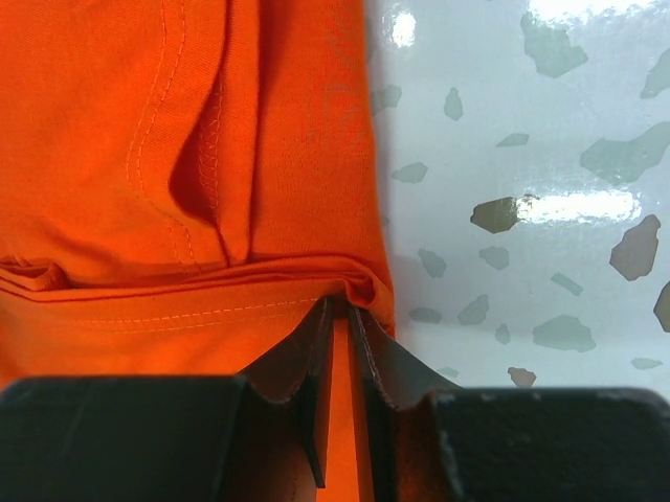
Operator: For this image, determine the depth of the surface at 150,433. Reply in plain English.
Robot: Estimated at 3.1 cm.
Operator: Can you tell how far the surface at 272,134 is from the camera? Reply in plain English.
Robot: Approximately 12.4 cm.
Operator: Compared with the surface at 541,454, is the surface at 367,42 farther from the camera? Reply YES or NO.
Robot: YES
Operator: Is the gap between the camera and the surface at 247,286 smaller than 6 cm? Reply YES or NO.
Robot: NO
